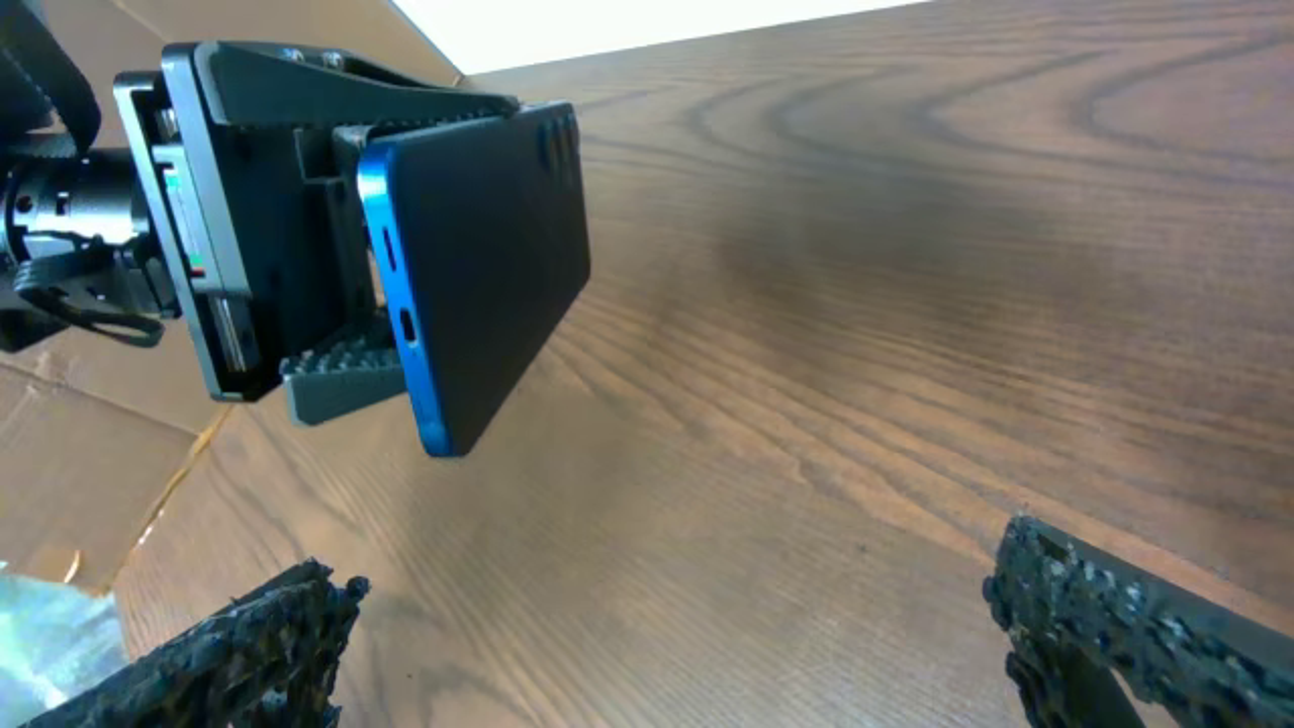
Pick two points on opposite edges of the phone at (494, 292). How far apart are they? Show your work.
True span ≈ 7.3 cm
Endpoints: (460, 123), (513, 384)
Span in the image = √((513 - 460)² + (384 - 123)²) = 266 px
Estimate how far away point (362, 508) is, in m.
0.554
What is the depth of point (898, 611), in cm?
27.9
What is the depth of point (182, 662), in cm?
6.8
